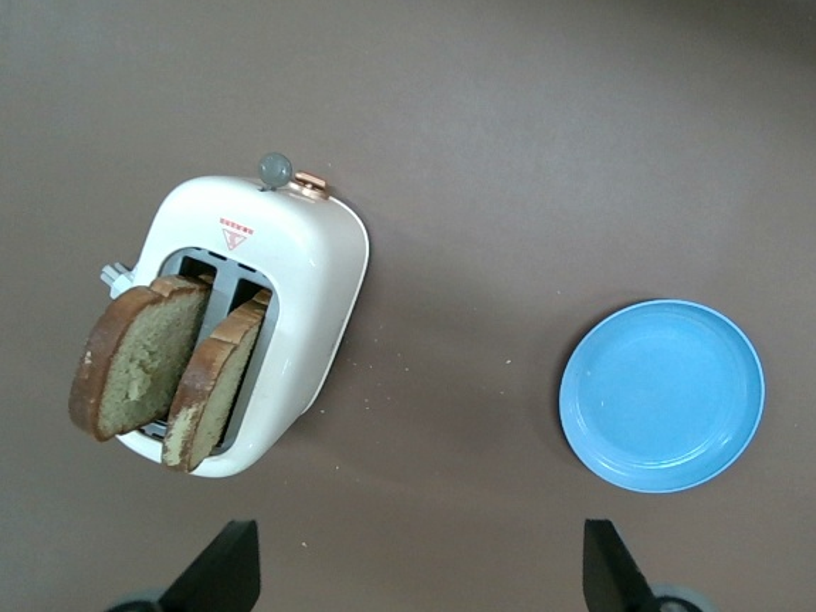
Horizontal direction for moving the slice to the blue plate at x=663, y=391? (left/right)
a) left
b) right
b) right

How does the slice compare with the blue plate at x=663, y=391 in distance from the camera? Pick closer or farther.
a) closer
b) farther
a) closer

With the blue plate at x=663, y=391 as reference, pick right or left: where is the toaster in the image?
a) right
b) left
b) left

